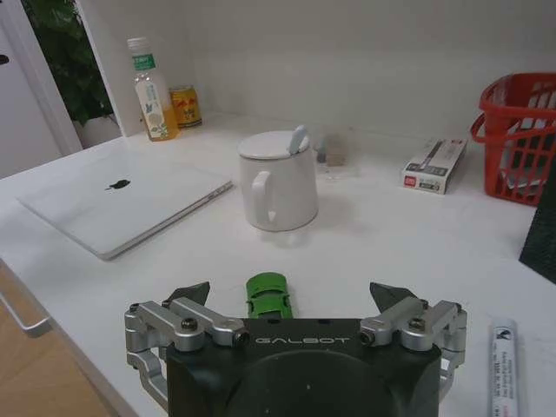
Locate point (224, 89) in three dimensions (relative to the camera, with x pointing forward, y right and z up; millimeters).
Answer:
(828, -119, 302)

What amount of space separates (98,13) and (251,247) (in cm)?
61.6

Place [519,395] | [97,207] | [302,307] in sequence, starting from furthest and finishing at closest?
[97,207] → [302,307] → [519,395]

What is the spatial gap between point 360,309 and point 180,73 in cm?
76.5

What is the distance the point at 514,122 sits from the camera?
342 mm

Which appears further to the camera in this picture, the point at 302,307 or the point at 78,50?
the point at 78,50

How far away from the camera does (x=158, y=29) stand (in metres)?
0.767

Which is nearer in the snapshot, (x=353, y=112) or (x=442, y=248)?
(x=442, y=248)

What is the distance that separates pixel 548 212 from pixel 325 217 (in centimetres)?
21.0

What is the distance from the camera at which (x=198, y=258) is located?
14.28 inches

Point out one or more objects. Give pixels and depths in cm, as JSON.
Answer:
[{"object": "white mug", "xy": [278, 182], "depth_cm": 35.7}, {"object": "tiny green toy car", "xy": [268, 296], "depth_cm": 27.3}, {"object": "can", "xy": [184, 106], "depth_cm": 74.4}, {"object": "silver laptop", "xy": [122, 200], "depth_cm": 47.7}]

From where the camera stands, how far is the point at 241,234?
0.393 meters

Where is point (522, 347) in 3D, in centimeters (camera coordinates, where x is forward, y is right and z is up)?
(23.8, 17.8, -9.6)

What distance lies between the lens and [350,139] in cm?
60.6

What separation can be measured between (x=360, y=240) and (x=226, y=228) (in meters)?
0.158

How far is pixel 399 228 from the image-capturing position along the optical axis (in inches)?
14.62

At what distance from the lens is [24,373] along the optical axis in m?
1.172

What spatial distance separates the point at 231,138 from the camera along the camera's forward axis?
68.9 cm
